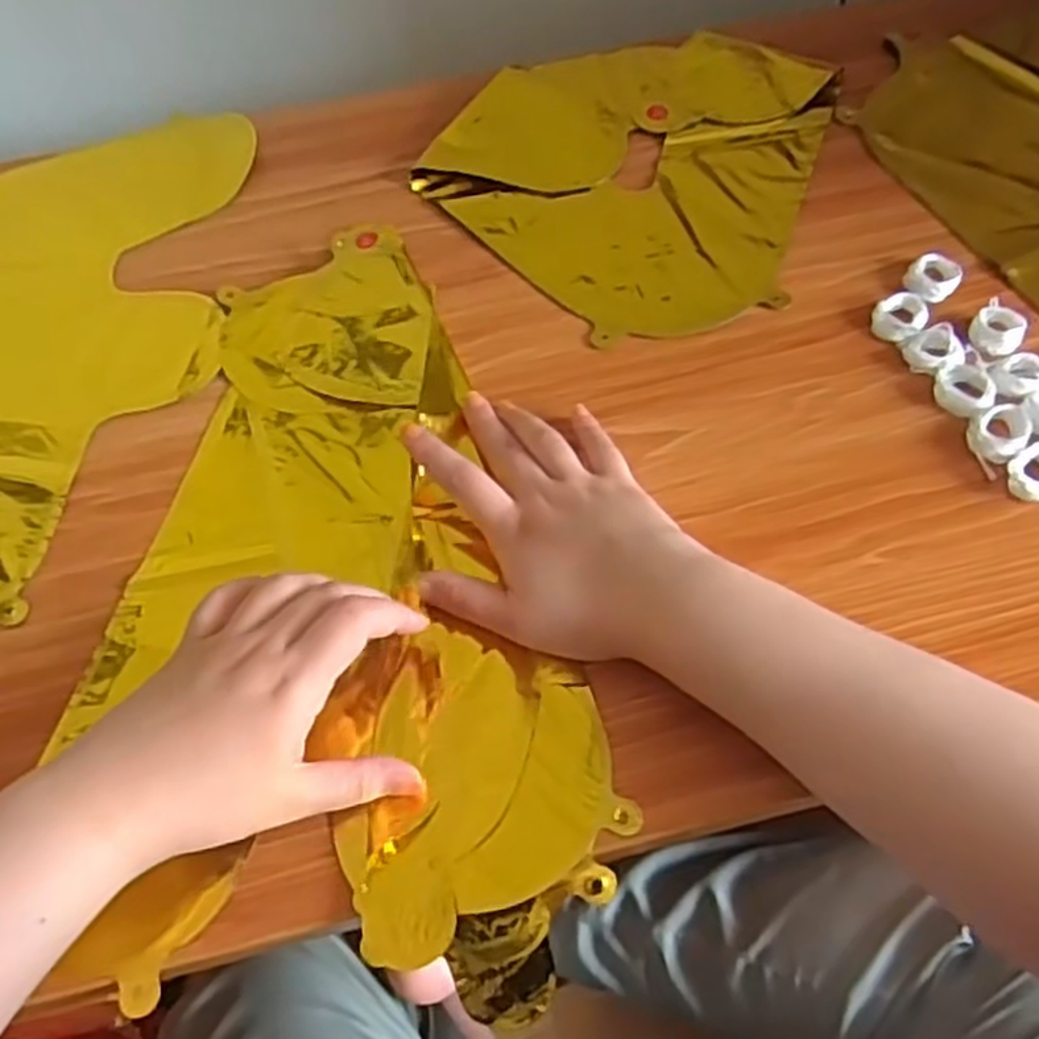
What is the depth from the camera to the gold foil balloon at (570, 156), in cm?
60.5
